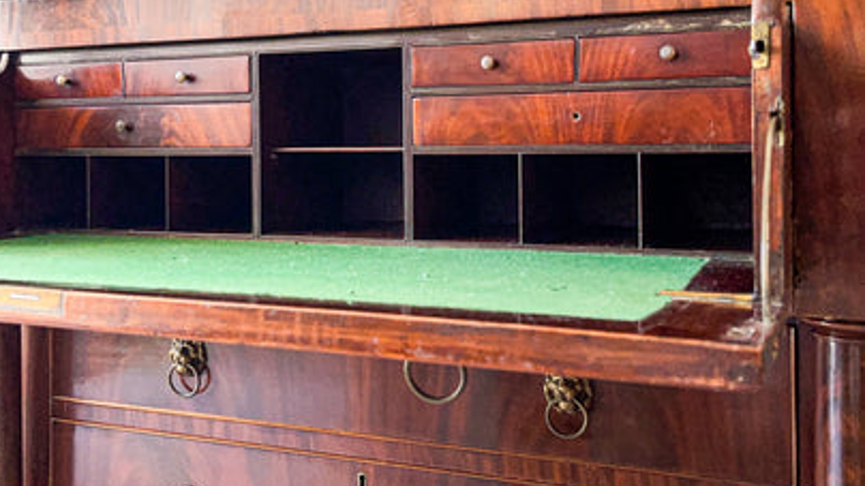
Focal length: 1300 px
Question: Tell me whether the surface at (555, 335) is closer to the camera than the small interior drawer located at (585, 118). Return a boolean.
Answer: true

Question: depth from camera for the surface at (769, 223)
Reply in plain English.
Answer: The camera's distance to the surface at (769, 223) comes out to 1.21 m.

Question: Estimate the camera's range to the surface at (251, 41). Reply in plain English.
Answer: The distance from the camera to the surface at (251, 41) is 1.72 m.

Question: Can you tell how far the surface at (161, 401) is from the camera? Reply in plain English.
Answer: Seen from the camera, the surface at (161, 401) lies at a depth of 1.73 m.

